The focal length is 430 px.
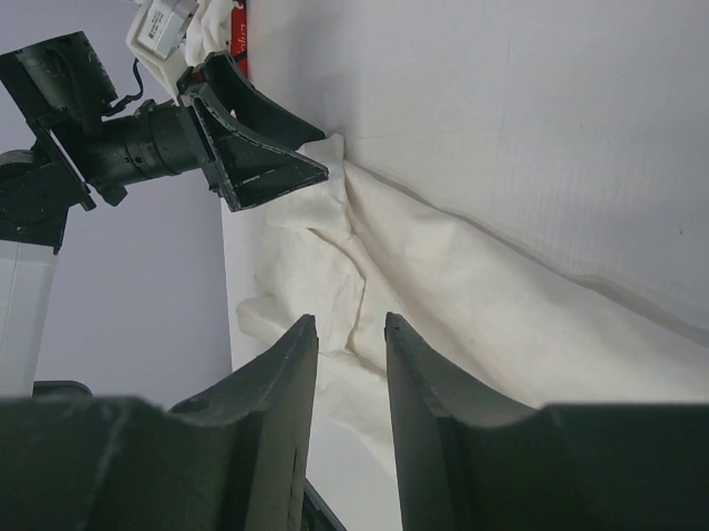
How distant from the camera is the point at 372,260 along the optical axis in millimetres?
377

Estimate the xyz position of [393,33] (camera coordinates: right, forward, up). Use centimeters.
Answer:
(2.9, 33.1, 18.3)

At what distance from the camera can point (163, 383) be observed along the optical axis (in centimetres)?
84.0

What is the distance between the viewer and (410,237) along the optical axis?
1.086ft

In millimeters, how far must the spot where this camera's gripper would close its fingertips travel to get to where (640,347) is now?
149

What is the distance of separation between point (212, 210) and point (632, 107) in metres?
0.743

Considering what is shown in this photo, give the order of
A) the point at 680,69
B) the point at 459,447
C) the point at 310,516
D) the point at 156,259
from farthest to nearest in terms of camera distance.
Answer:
1. the point at 156,259
2. the point at 310,516
3. the point at 680,69
4. the point at 459,447

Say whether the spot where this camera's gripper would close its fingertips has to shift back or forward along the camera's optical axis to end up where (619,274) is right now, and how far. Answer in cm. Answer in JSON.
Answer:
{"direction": "forward", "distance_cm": 6.3}

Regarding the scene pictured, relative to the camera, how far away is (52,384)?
18.66 inches

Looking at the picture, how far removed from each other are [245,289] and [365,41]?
17.75 inches

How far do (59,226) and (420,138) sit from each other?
298mm

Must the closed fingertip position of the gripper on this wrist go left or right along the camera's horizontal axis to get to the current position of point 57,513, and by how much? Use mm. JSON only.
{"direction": "left", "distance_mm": 18}

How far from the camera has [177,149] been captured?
0.341 m

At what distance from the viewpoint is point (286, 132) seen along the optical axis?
0.423 m

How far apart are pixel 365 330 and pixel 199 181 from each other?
0.541 meters

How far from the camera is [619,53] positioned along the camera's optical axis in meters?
0.200

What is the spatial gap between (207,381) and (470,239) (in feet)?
2.493

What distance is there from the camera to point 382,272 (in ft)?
1.217

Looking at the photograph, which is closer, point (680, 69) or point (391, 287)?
point (680, 69)

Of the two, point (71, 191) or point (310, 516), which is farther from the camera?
point (310, 516)

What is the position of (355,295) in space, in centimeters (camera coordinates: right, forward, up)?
(-0.1, 41.0, -2.3)

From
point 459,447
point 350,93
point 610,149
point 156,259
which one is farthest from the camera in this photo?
point 156,259

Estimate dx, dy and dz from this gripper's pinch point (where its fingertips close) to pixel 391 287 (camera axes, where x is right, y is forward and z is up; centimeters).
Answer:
(3.1, 21.3, 0.4)

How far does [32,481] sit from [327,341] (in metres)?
0.436

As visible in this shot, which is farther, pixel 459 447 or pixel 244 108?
pixel 244 108

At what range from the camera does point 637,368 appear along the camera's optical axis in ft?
0.677

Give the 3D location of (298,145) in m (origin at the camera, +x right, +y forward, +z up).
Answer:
(-0.057, 0.432, 0.126)
